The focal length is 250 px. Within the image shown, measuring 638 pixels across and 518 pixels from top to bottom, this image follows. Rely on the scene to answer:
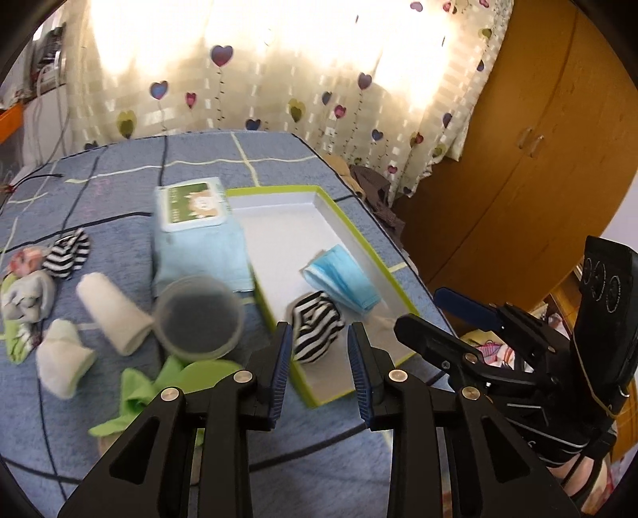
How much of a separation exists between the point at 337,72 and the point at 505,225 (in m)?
0.777

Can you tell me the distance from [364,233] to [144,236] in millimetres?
316

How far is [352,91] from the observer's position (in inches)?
25.55

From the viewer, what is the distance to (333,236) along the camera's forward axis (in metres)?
0.357

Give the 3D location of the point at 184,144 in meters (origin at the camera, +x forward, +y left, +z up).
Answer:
(0.424, 0.287, 0.264)

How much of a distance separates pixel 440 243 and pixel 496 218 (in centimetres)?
28.6

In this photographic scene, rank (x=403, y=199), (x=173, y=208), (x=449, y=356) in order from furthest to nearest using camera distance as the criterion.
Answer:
(x=403, y=199), (x=173, y=208), (x=449, y=356)

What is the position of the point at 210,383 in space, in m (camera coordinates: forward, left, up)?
(0.133, 0.068, -0.074)

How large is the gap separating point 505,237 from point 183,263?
98.3 centimetres

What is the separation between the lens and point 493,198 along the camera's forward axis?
0.726 meters

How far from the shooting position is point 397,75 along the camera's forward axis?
61.4 cm

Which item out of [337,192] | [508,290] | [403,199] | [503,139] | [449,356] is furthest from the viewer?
[403,199]

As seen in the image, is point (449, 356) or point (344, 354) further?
point (344, 354)

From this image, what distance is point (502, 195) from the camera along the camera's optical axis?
0.690m

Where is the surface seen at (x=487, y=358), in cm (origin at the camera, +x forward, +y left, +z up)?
(67.1, -60.6, -32.3)

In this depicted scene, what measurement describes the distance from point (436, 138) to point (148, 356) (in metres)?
1.017

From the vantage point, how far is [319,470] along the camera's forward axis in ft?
0.506

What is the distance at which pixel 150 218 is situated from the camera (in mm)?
270

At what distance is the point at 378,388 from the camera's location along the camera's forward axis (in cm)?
7.4

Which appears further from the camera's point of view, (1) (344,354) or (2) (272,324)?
(1) (344,354)

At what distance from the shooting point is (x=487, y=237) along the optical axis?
78.1 cm

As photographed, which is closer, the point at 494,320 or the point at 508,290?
the point at 494,320

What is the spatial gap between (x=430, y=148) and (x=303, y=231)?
757 mm
